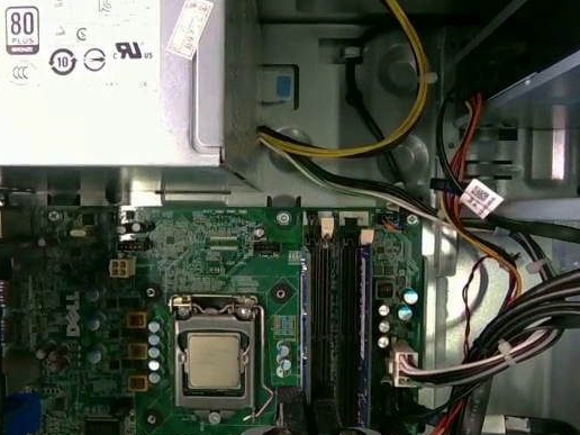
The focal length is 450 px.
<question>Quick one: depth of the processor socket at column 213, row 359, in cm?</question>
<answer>Close to 24.8 cm.</answer>
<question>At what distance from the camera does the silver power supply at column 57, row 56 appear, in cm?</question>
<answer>Its depth is about 11.2 cm.</answer>
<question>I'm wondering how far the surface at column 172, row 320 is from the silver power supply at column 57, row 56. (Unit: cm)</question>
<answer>17.2 cm</answer>
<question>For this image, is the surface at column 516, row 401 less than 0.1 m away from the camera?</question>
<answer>nope</answer>
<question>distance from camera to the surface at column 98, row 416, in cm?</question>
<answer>Depth: 25.4 cm.</answer>
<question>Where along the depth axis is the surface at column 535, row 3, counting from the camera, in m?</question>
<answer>The camera is 0.180 m from the surface at column 535, row 3.</answer>
